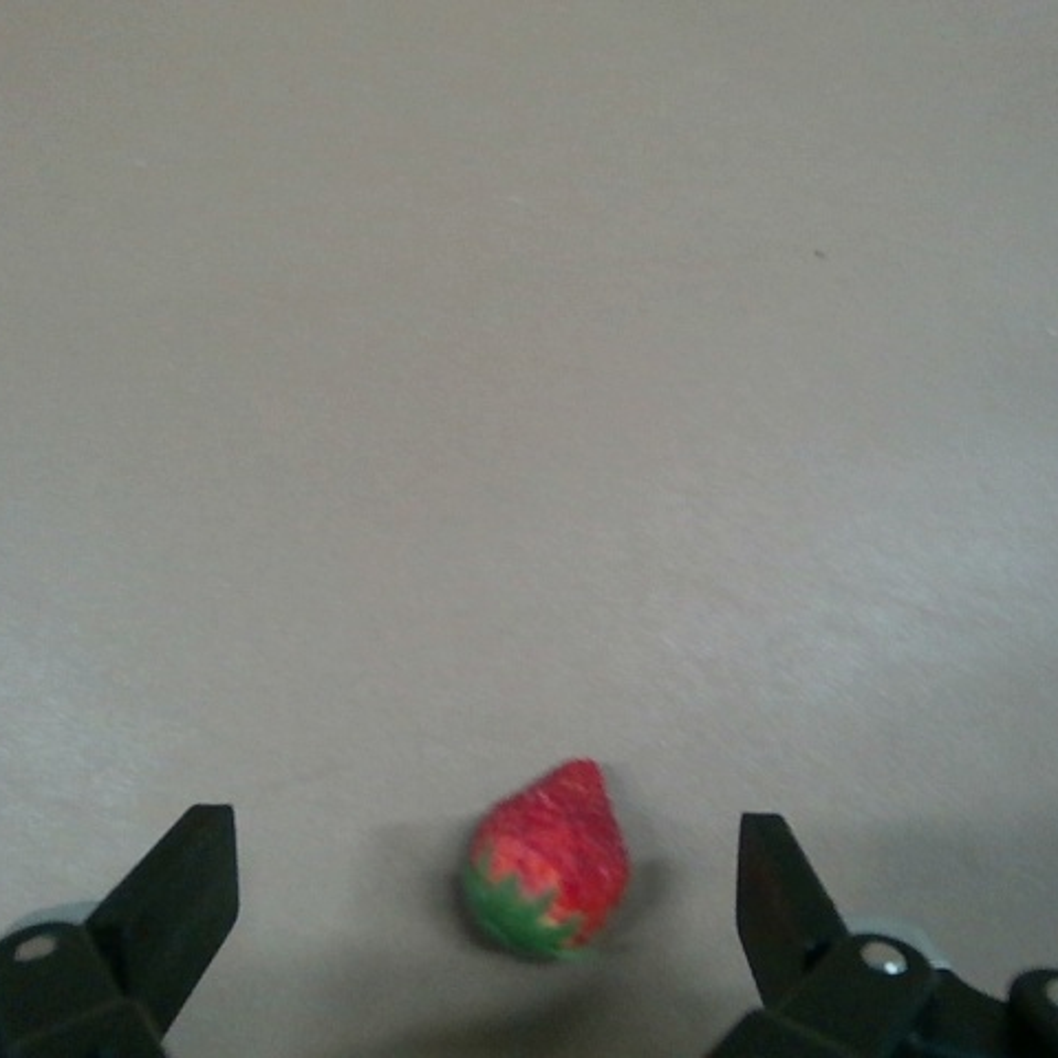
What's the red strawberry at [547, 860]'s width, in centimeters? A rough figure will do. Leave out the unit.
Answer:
3
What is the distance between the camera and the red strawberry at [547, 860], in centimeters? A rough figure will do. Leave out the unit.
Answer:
15
